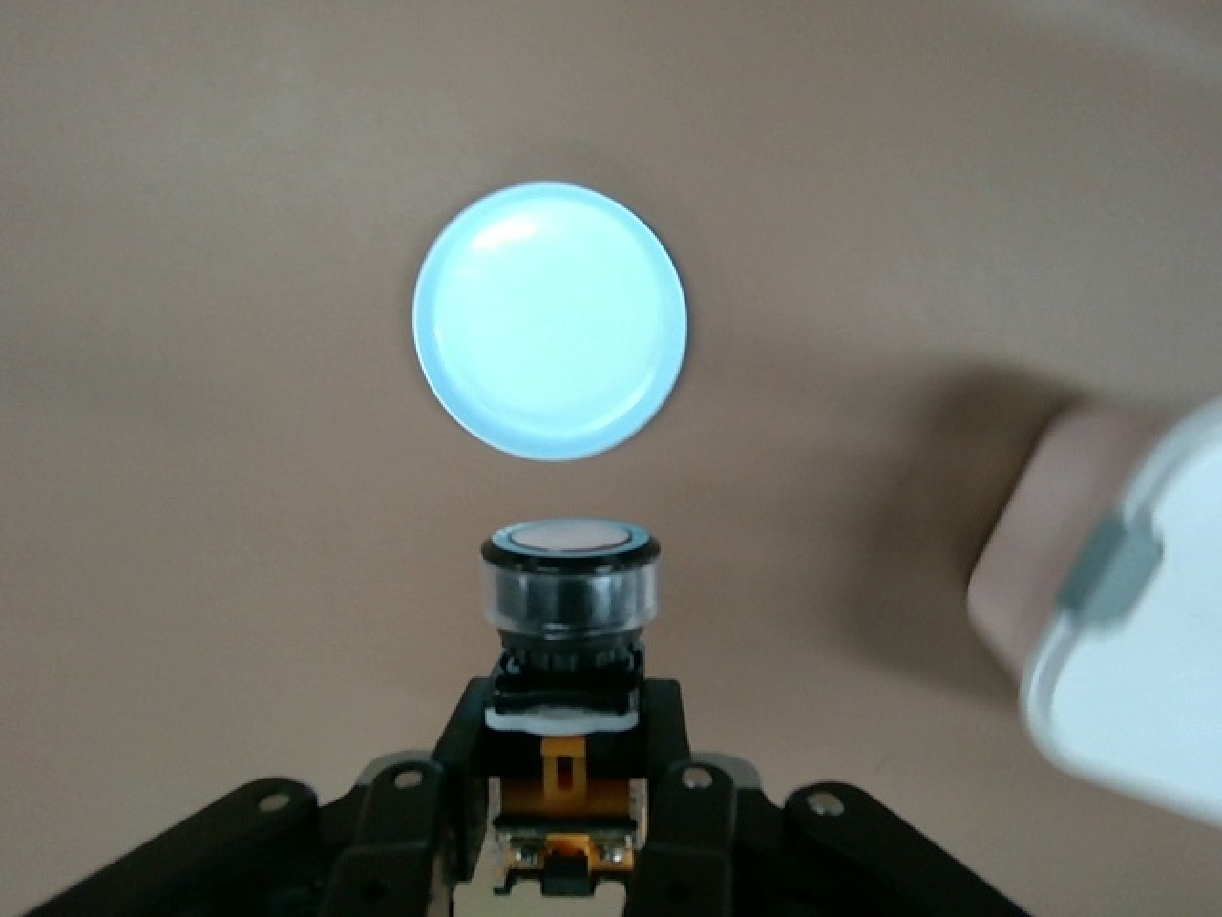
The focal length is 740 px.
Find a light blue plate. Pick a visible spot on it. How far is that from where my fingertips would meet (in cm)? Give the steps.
Where the fingertips would meet: pixel (570, 746), depth ≈ 16.4 cm
Light blue plate: pixel (548, 323), depth ≈ 51.6 cm
Forward = object depth - fingertip depth = 51.6 - 16.4 = 35.2 cm
Right of the fingertips ≈ -3.7 cm
Down from the fingertips ≈ -16.2 cm
Straight-line distance = √(forward² + right² + down²) = √(35.2² + (-3.7)² + (-16.2)²) = 38.9 cm
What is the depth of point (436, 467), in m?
0.547
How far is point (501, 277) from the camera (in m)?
0.507
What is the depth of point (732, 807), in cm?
11.1
